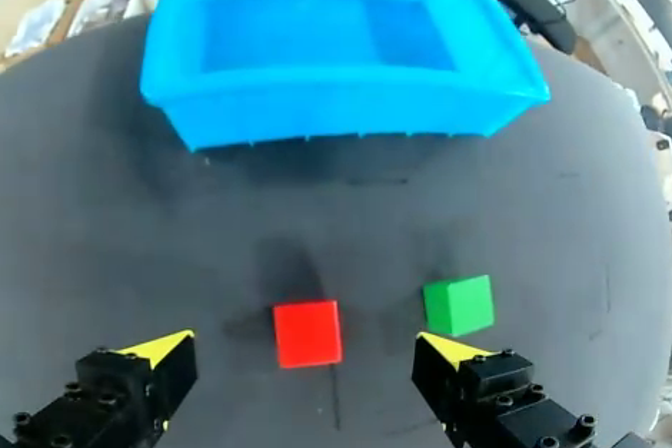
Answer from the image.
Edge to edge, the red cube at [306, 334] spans 1.3 inches.
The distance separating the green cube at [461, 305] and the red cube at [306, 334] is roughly 3.3 inches.
